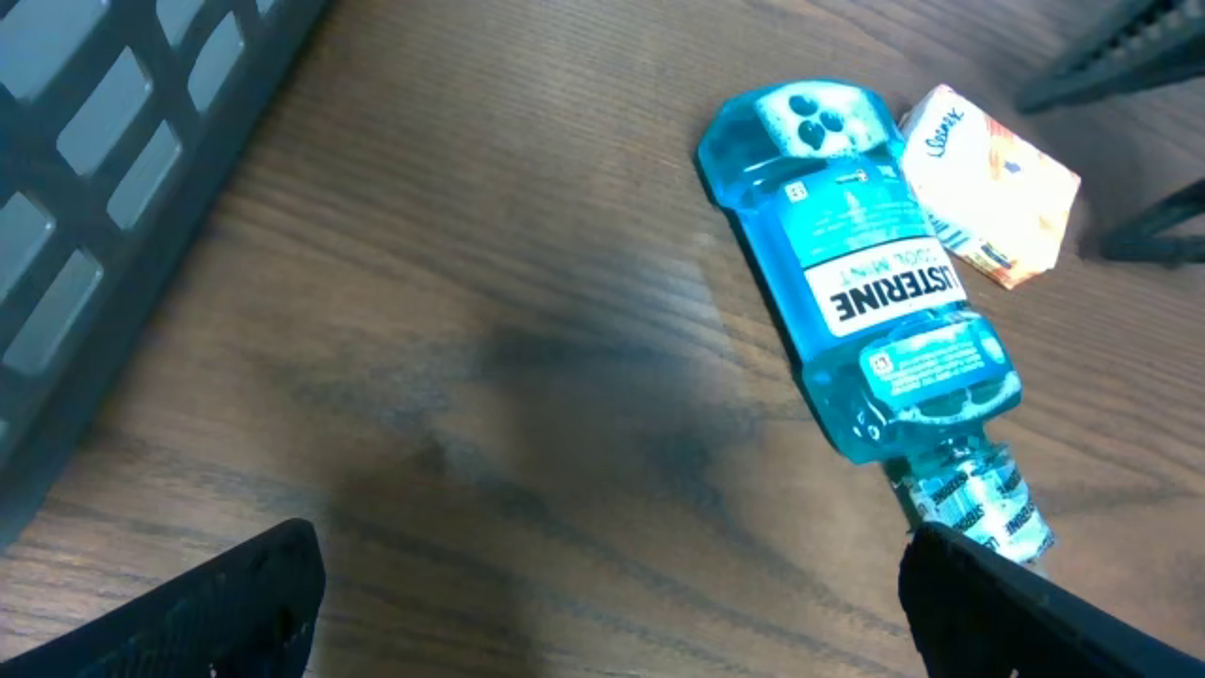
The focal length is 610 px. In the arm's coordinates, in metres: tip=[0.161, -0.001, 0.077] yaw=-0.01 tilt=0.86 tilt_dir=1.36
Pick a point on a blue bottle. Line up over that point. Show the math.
Blue bottle: pixel (870, 283)
Where the gripper would land: (532, 569)
Offset right in the picture ≈ 0.101 m
Offset up in the picture ≈ 0.088 m
Picture right, in the arm's axes = (cos(yaw), sin(yaw)) = (cos(-0.01), sin(-0.01)) = (1.000, -0.010)
Picture up, in the arm's axes = (-sin(yaw), cos(yaw)) = (0.010, 1.000)
Move = offset right * picture right + offset up * picture up = 0.101 * (1.000, -0.010) + 0.088 * (0.010, 1.000) = (0.102, 0.087) m
Goal = tip + move = (0.161, -0.001) + (0.102, 0.087) = (0.263, 0.086) m
Length of the move = sqrt(0.102^2 + 0.087^2) = 0.134 m
Lined up already (within 0.02 m)? 0.134 >= 0.02, so no
